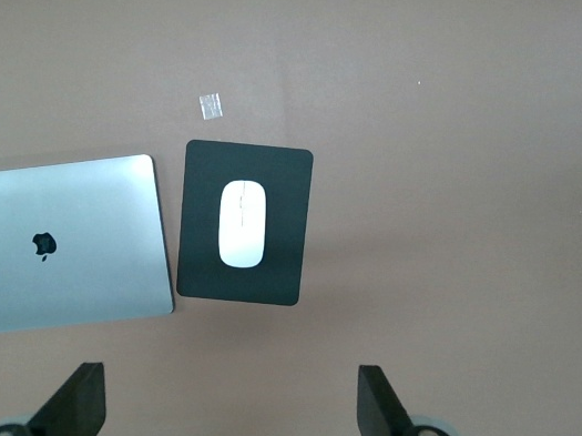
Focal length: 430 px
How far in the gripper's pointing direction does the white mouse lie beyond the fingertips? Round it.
40 cm.
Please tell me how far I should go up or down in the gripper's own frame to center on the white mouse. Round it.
Up: 3 cm.
